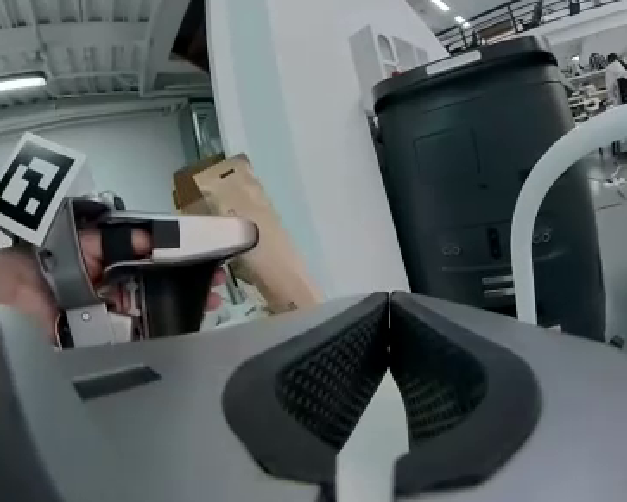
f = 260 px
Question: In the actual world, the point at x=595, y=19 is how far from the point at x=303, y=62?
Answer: About 596.0 cm.

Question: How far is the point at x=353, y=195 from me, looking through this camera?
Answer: About 57.2 cm.

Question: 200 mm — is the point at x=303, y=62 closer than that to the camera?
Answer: No.

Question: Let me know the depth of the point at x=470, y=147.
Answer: About 49.0 cm.

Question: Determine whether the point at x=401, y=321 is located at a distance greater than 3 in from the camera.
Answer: Yes.

